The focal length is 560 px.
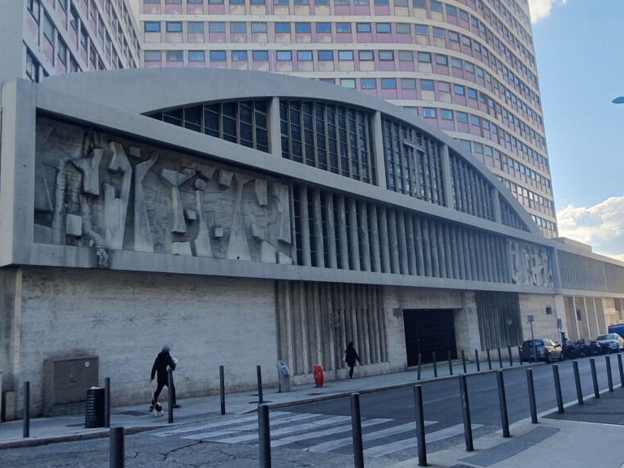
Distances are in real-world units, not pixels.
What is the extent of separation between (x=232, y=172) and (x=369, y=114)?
1183 cm

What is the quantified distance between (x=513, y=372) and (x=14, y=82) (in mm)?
22021

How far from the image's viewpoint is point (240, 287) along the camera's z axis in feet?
65.3

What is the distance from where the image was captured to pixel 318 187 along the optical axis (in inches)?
949

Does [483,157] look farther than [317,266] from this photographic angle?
Yes

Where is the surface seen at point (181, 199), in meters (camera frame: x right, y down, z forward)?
(-4.20, -1.11, 18.04)

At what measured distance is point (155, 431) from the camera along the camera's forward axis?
11.2 metres

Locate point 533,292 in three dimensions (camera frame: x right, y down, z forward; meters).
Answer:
(17.08, 4.55, 43.71)

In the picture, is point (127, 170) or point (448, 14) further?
point (448, 14)

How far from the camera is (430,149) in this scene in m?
34.3

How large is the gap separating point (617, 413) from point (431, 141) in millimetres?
25304

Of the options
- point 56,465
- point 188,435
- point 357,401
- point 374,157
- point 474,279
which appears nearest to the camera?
point 357,401

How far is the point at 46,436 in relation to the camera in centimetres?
1011

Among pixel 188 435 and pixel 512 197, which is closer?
pixel 188 435

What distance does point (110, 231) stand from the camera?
15.6 meters

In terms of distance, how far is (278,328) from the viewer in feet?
69.4

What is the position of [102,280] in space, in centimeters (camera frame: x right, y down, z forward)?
(-582, 130, 1554)

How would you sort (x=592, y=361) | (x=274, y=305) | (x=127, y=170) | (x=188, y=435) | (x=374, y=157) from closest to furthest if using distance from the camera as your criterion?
(x=188, y=435) → (x=592, y=361) → (x=127, y=170) → (x=274, y=305) → (x=374, y=157)

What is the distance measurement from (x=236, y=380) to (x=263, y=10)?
3542 centimetres

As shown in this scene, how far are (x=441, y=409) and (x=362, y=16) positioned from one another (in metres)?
40.4

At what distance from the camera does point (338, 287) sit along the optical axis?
24618 millimetres

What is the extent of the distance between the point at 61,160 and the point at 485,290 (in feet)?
96.3

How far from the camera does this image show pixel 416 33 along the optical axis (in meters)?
47.3
